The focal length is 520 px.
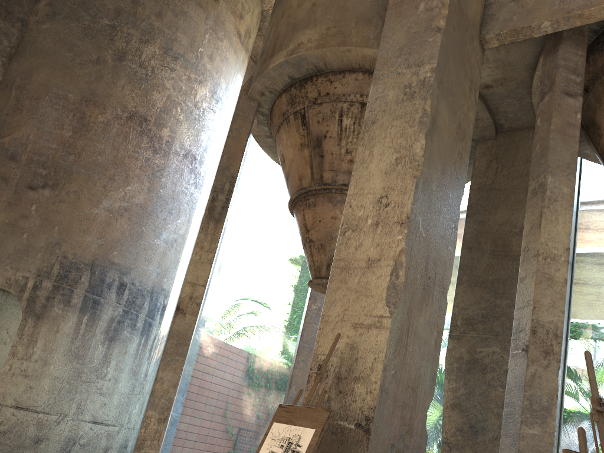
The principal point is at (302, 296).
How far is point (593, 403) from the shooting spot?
106 inches

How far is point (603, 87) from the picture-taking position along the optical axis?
5.91m

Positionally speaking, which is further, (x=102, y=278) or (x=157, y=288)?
(x=157, y=288)

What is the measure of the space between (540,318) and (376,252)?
175cm

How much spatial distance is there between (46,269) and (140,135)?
3.07m

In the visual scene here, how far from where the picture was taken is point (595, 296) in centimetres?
4185

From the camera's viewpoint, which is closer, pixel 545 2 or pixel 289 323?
pixel 545 2

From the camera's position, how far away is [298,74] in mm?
7530

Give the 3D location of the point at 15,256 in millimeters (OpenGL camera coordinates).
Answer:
(-4715, 654, -8535)

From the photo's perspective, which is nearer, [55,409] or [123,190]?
[55,409]

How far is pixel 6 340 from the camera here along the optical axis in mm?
8432

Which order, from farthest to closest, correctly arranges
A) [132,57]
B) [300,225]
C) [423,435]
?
[132,57], [300,225], [423,435]

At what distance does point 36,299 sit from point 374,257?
21.7 ft

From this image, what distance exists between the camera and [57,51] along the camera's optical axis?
955 cm

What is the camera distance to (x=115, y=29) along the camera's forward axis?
9853 mm

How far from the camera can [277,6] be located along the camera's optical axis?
27.0 feet

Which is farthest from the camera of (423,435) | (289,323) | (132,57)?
(289,323)

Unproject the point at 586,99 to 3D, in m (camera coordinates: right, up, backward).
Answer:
(3.44, 2.38, -6.27)

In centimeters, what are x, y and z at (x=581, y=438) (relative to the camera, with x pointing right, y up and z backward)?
(137, -69, -253)

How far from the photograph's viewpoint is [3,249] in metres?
8.52

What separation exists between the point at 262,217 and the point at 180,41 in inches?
593

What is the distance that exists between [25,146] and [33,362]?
12.3 feet

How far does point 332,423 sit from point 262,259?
21094 millimetres
